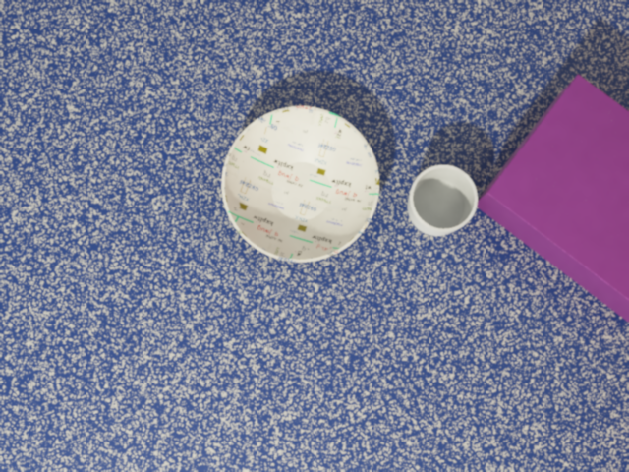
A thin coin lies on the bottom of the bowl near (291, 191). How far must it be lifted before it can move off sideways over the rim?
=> 1.8 inches
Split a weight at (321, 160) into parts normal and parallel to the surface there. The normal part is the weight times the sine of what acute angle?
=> 57 degrees
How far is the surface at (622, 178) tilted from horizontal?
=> 0 degrees
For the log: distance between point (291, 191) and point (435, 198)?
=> 6.0 inches
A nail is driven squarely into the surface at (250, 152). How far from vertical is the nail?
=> 46 degrees
